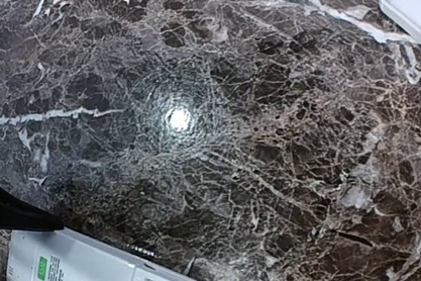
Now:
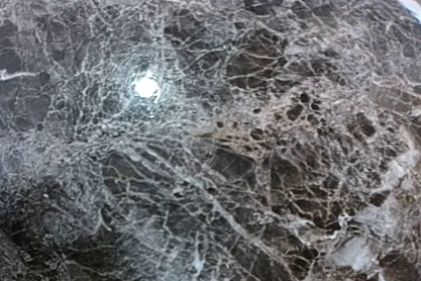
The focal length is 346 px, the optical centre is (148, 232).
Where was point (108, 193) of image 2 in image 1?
[188, 184]
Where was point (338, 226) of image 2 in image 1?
[341, 181]
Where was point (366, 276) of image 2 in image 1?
[366, 211]
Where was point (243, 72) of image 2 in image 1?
[265, 94]
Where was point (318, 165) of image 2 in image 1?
[321, 144]
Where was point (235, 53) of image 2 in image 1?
[258, 82]
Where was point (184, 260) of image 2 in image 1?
[245, 220]
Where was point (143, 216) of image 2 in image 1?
[214, 196]
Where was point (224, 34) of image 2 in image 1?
[249, 71]
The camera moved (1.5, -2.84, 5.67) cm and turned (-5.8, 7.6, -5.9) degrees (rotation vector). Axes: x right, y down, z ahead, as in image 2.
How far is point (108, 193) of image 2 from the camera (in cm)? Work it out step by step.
In image 1: (188, 184)
Lens distortion: small
Without the rotation = (188, 184) rotated by (5.8, -7.6, 5.9) degrees = (149, 150)
Parallax in y = 150 - 193 = -43 px
Pixels from centre = 150 - 232 = -82 px
Depth = (focal length * move down - pixels from centre * move ahead) / parallax = (346 * (-2.84) - (-82) * 5.67) / (-43) = (-982.64 - (-464.94)) / (-43) = -517.7 / (-43) = 12.0 cm
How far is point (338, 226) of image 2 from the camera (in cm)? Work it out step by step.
In image 1: (341, 181)
Lens distortion: too large to triangulate
Depth by eye ≈ 9.4 cm
